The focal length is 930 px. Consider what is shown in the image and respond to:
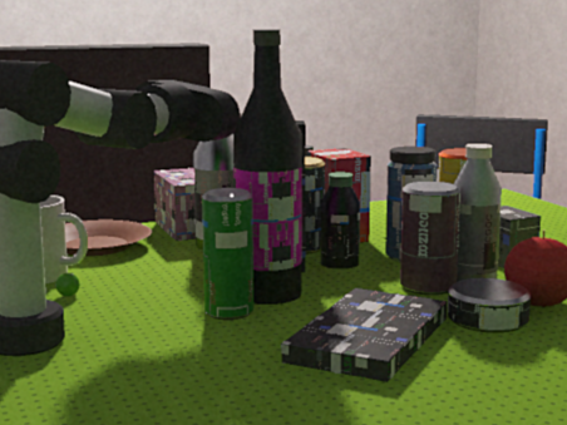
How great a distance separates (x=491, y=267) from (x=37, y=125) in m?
0.547

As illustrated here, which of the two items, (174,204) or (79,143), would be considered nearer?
(174,204)

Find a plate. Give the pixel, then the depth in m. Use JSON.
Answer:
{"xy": [105, 236], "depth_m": 1.318}

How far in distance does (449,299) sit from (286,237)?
0.189 meters

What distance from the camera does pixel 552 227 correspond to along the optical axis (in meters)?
1.378

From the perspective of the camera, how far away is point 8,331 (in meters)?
0.879

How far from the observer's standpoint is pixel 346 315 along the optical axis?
93.8 centimetres

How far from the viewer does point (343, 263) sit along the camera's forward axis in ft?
3.832

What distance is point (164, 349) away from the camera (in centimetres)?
90.5

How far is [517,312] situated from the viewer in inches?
37.05

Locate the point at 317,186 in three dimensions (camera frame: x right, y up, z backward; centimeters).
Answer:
(4.6, 3.5, -122.1)

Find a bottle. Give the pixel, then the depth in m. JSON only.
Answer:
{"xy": [271, 176], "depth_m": 1.002}

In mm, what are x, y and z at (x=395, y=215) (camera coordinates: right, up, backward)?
(144, -3, -1184)

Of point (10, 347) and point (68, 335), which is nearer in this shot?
point (10, 347)

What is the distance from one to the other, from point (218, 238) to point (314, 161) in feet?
1.009

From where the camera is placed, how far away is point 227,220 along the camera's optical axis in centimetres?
95.7

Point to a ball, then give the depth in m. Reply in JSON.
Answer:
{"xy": [67, 285], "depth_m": 1.051}

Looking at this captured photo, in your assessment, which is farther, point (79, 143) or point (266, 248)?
point (79, 143)

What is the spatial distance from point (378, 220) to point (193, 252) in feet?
1.065

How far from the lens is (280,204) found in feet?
3.318
